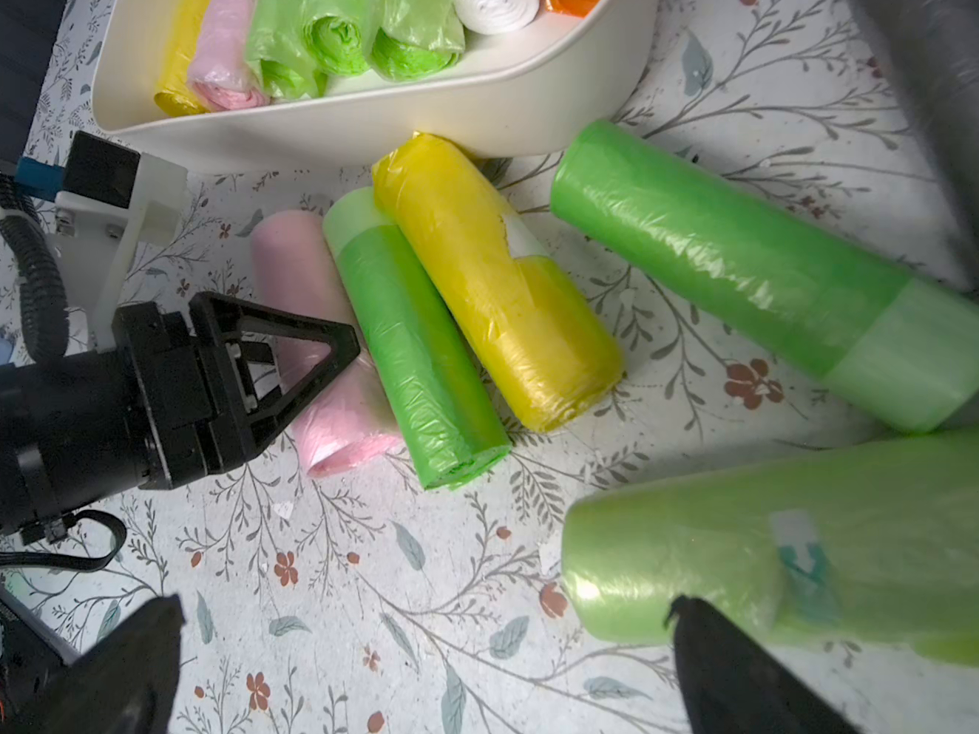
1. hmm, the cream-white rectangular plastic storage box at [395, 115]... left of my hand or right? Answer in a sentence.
The answer is left.
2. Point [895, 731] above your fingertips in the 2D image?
No.
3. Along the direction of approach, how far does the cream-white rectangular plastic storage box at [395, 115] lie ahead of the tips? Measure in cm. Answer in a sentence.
The cream-white rectangular plastic storage box at [395, 115] is 18.5 centimeters ahead.
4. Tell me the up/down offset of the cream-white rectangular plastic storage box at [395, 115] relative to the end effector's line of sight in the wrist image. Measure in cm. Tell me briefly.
Target offset 7.3 centimeters up.
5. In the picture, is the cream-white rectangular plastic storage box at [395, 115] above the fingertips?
Yes.
